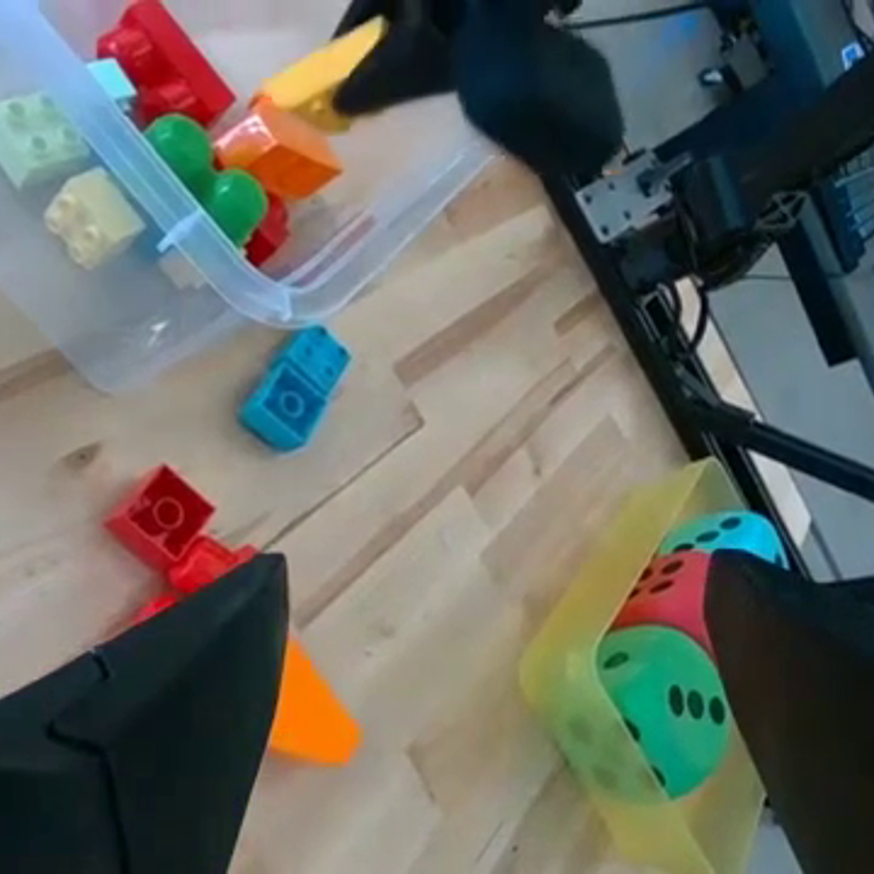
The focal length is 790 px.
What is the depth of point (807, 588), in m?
0.09
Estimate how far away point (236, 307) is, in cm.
25.4
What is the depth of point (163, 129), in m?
0.34
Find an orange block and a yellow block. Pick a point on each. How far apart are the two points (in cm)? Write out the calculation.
Orange block: pixel (268, 144), depth ≈ 36.8 cm
Yellow block: pixel (299, 88), depth ≈ 35.3 cm
Offset across the image ≈ 2.6 cm
Depth offset = 36.8 − 35.3 = 1.5 cm
Distance = √(offset across the image² + depth offset²) = √(2.6² + 1.5²) = 3.0 cm
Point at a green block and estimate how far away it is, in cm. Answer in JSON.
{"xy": [30, 137], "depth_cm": 25.7}
